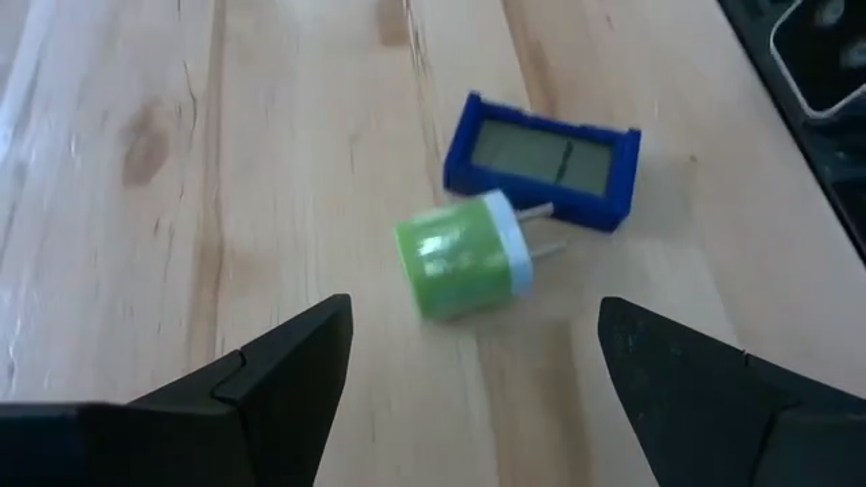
Input: Which is the closer of the two, the green cylindrical plug or the boxy blue clock?
Output: the green cylindrical plug
Input: Width across the green cylindrical plug, please. I need it in cm.
Output: around 3.5 cm
Input: Using depth, how far is the boxy blue clock near (541, 157) from the green cylindrical plug near (463, 254) (cm)?
Output: around 5.3 cm
